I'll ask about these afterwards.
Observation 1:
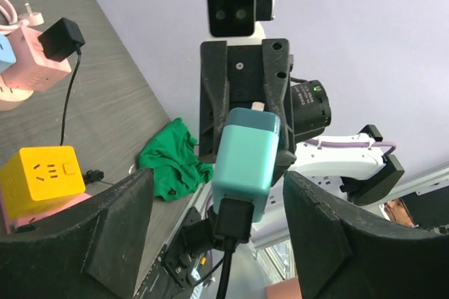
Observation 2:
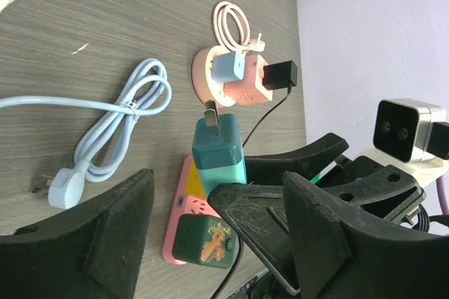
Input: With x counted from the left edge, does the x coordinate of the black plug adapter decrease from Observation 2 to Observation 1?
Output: Yes
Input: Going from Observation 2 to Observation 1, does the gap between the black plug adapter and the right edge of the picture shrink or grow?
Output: Grow
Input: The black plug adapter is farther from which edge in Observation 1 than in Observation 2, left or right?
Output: Right
